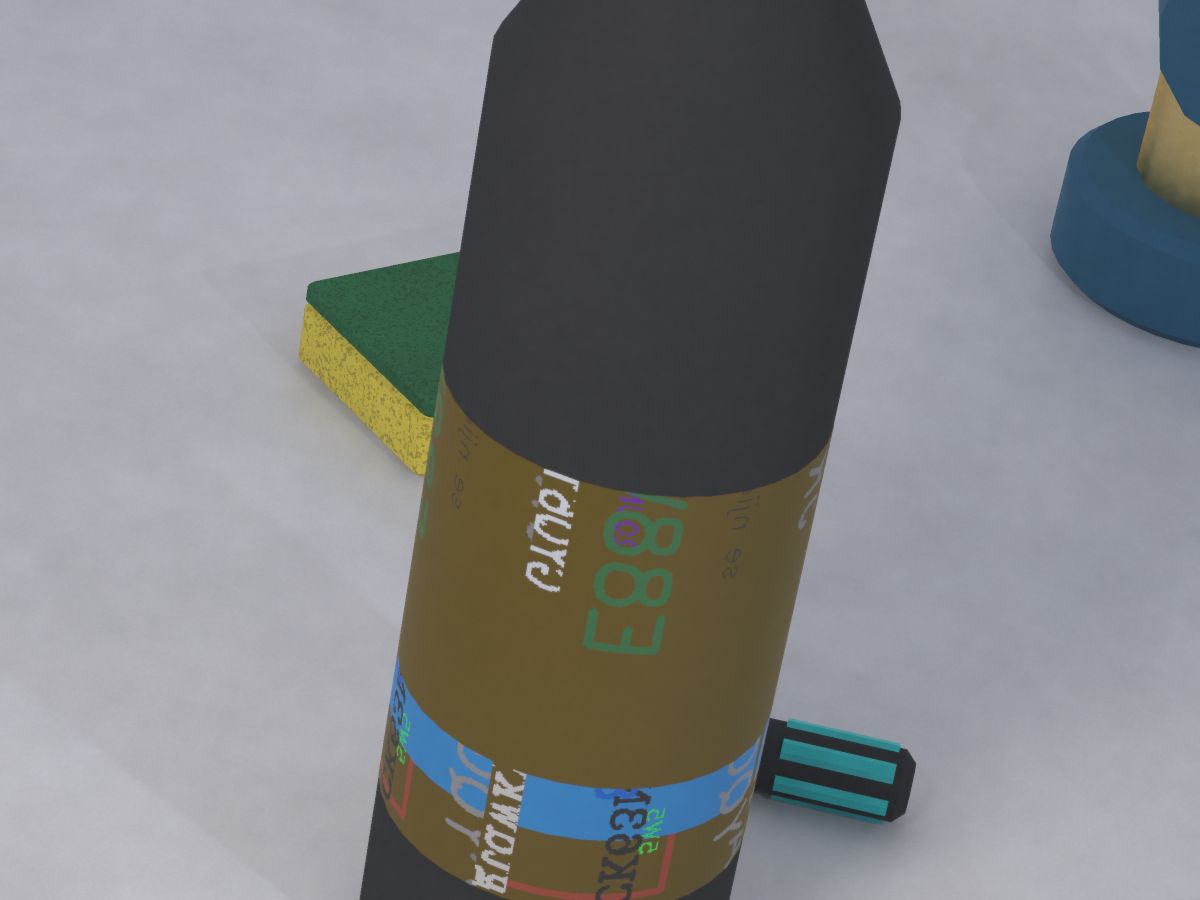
Question: Checking: how far is the spot at pixel column 1179, row 618 from my camera right now?
Answer: 1.117 m

Question: In terms of distance to the camera, which is greater: the spot at pixel column 712, row 694 or the spot at pixel column 153, row 505?
Answer: the spot at pixel column 153, row 505

Question: From the spot at pixel column 382, row 765, how far is the spot at pixel column 509, row 179?
Answer: 0.171 m

Question: Estimate the camera's range to the spot at pixel column 509, row 179.
Answer: 0.825 m

Question: Looking at this photo, what's the depth of the spot at pixel column 382, row 765?
Answer: 0.930 m

